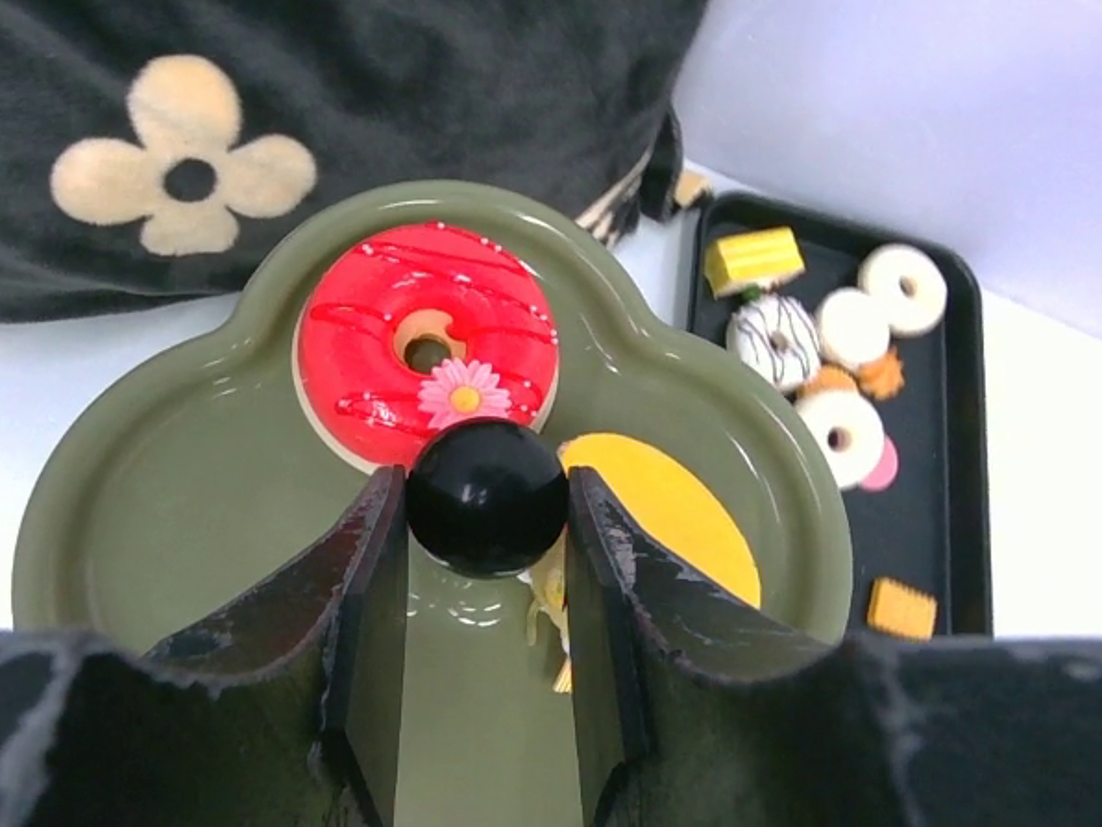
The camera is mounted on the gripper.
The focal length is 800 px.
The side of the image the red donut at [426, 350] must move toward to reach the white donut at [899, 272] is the right.
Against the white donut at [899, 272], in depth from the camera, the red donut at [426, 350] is closer.
